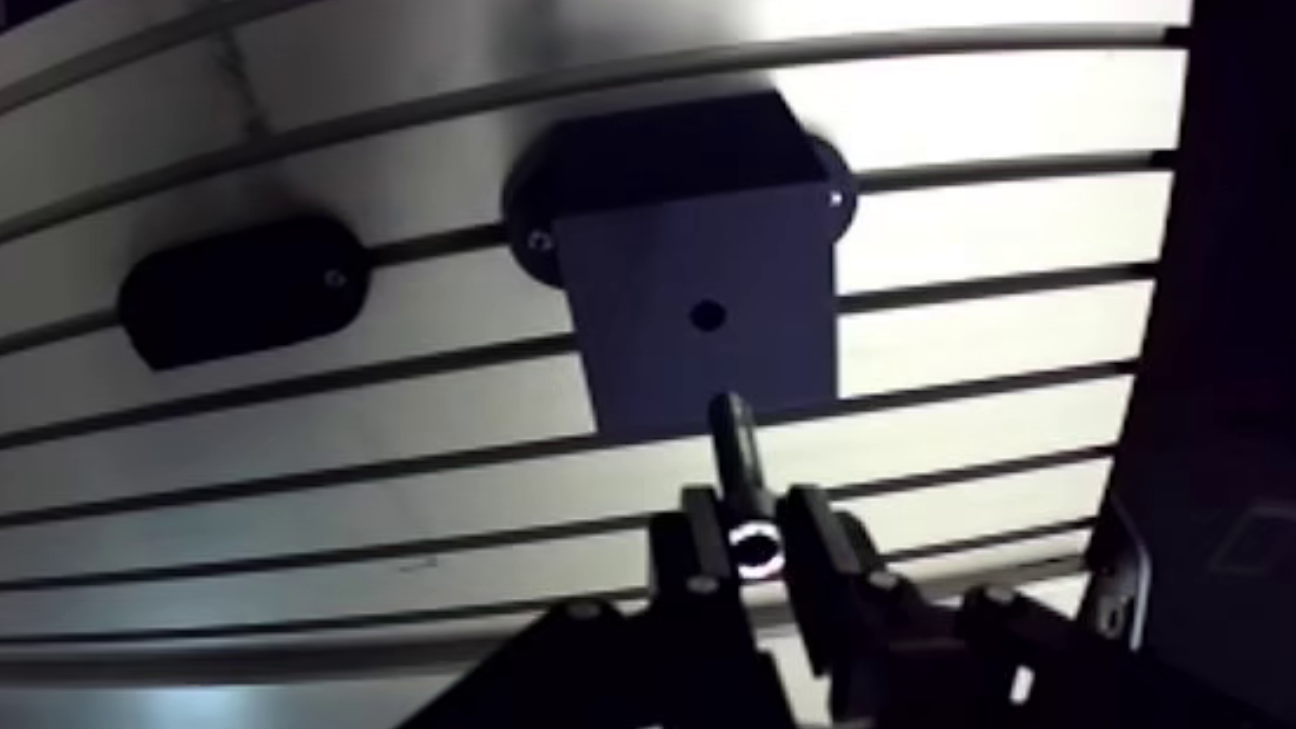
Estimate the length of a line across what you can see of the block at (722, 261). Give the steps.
Physical span ≈ 7.6 cm
Endpoints: (556, 287), (835, 245)
Span in pixels = √((835 − 556)² + (287 − 245)²) = 282 px
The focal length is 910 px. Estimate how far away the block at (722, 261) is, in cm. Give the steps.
Distance from the camera = focal length × physical span ÷ span in pixels = 910 × 7.6 ÷ 282 = 24.5 cm
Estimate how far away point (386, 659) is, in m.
0.462
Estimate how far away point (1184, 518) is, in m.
1.838
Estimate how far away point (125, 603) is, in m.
0.445
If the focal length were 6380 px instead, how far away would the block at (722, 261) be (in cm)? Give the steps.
Distance from the camera = focal length × physical span ÷ span in pixels = 6380 × 7.6 ÷ 282 = 171.9 cm
